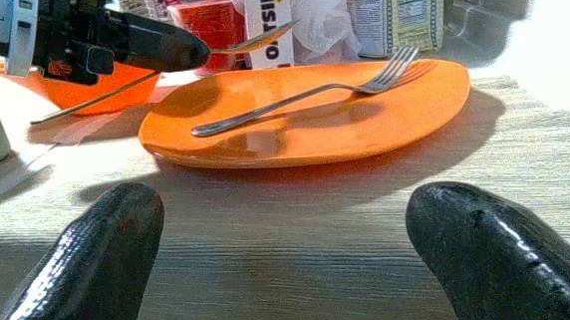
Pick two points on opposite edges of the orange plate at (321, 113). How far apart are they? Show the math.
Real size ≈ 19.7 cm
Edge pixels: (141, 127), (464, 103)
Size in the image = √((464 − 141)² + (127 − 103)²) = 324 px
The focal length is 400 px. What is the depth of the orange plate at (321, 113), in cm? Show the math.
Depth = focal length × real size ÷ size in the image = 400 × 19.7 ÷ 324 = 24.3 cm
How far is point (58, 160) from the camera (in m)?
0.267
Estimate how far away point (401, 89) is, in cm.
28.0
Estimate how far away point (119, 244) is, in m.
0.074
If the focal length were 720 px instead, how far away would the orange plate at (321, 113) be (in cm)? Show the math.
Depth = focal length × real size ÷ size in the image = 720 × 19.7 ÷ 324 = 43.8 cm
